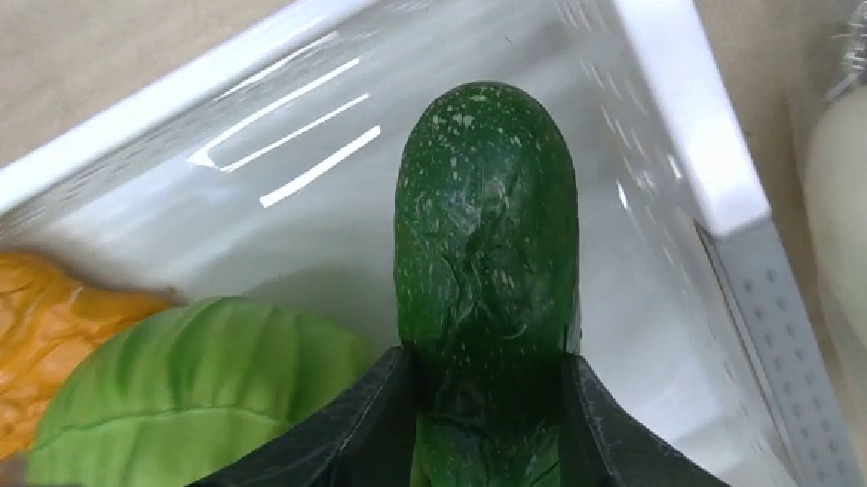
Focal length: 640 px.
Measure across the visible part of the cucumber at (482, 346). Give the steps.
Real size ≈ 3.7 cm
Endpoints: (407, 346), (578, 346)
Size in the image = 578 - 407 = 171 px
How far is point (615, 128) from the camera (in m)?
0.181
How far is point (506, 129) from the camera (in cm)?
12.5
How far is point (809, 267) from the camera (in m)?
0.203
